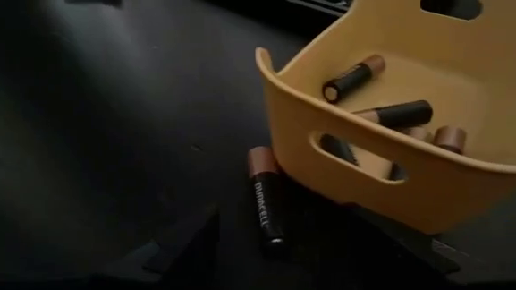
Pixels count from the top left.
> Leave the leftmost of the two items and take the other. Which one gets taken, the copper-tipped Duracell battery near [354, 77] or the black-and-copper cylindrical battery near [450, 138]?
the black-and-copper cylindrical battery
> Suppose the black-and-copper cylindrical battery near [450, 138] stays put and the copper-tipped Duracell battery near [354, 77] is blown toward it. Would the copper-tipped Duracell battery near [354, 77] drift to the right in the photo?
yes
